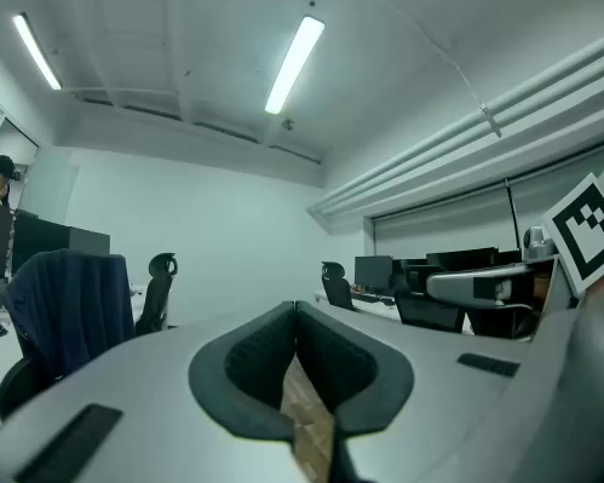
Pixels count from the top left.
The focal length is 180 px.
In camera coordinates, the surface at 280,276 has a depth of 10.8ft.
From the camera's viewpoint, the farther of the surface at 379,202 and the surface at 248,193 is the surface at 248,193.
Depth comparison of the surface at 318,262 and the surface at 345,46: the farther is the surface at 318,262.
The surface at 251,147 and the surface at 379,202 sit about 8.7ft from each other.
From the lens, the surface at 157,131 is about 8.1ft away.
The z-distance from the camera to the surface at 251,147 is 10.8ft.
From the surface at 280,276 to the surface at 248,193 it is 5.3ft.
